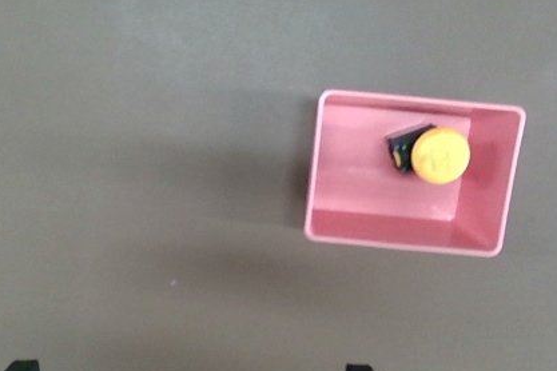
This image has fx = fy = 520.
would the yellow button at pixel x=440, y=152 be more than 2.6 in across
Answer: No.
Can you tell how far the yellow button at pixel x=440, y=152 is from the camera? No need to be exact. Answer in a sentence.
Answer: Looking through the camera, the yellow button at pixel x=440, y=152 is about 0.35 m away.
